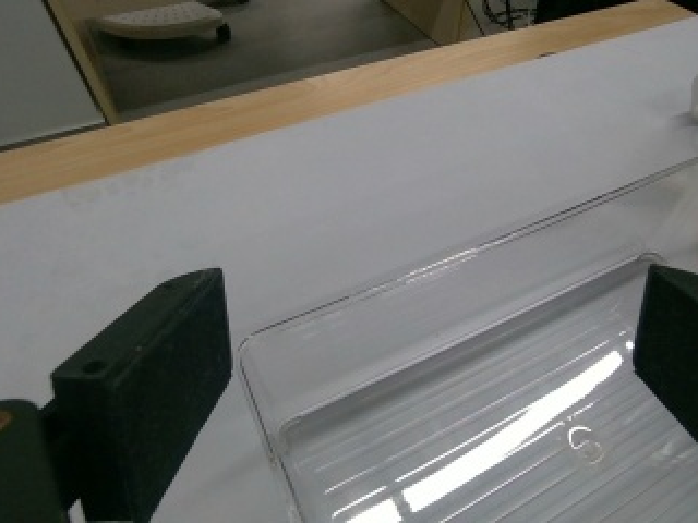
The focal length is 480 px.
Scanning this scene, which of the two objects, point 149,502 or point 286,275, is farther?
point 286,275

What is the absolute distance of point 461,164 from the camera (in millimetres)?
348

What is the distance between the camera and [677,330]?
3.21 inches

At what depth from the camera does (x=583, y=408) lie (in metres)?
0.223

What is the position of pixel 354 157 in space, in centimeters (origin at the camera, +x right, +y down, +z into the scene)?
(0.5, -7.8, 35.6)

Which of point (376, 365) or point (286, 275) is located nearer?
point (376, 365)

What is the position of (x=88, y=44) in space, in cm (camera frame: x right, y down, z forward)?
(-75.4, -63.1, 142.3)

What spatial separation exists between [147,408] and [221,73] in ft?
5.655

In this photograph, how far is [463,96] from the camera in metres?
0.407

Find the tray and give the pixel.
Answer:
(443, 275)

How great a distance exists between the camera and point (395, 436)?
22.0cm

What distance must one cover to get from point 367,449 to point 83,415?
17.3cm

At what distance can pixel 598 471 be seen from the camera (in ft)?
0.671

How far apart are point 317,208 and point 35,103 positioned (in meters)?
1.232

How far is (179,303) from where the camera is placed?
81 millimetres

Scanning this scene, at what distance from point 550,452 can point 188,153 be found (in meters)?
0.332

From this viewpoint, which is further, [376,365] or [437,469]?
[376,365]

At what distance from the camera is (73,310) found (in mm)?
275
